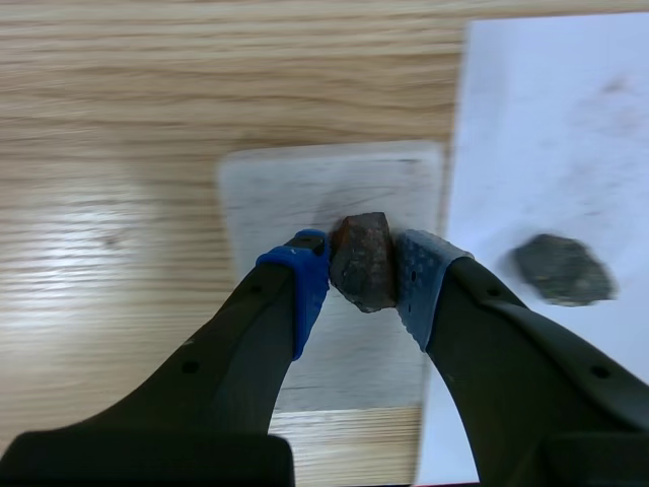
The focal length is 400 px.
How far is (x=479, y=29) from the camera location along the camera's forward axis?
102mm

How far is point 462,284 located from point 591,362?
34mm

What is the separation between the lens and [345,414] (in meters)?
0.175

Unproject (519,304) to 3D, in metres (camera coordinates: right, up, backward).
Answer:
(0.045, -0.013, -0.094)

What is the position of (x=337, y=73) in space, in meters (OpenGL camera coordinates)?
(0.002, 0.048, -0.107)

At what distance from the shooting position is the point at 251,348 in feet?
0.290

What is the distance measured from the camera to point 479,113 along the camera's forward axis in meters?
0.112

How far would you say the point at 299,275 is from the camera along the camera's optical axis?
11.3 centimetres

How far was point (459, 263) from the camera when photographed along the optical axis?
0.109 m

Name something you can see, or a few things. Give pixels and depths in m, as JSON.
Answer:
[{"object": "dark reddish-brown mineral", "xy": [364, 260], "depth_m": 0.130}, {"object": "white streak plate", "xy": [295, 187], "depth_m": 0.110}]

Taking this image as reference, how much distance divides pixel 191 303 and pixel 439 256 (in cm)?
8.9

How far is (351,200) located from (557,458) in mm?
77

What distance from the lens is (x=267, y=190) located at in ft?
0.362

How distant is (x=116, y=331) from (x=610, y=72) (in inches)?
7.14

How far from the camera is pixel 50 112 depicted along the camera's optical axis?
0.112 meters

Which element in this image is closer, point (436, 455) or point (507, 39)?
point (507, 39)

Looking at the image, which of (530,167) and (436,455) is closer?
(530,167)

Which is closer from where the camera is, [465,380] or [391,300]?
[465,380]
